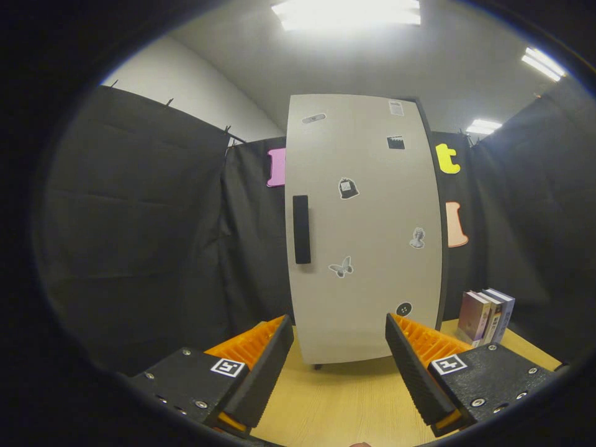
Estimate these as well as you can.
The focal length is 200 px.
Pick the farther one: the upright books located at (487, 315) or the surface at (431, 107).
The surface at (431, 107) is farther.
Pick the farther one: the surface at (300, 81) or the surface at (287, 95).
The surface at (287, 95) is farther.
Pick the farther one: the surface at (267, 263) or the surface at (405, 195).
The surface at (267, 263) is farther.
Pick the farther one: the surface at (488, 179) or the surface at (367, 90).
The surface at (367, 90) is farther.
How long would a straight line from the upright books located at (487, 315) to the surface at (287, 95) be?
My estimate is 9.4 ft.
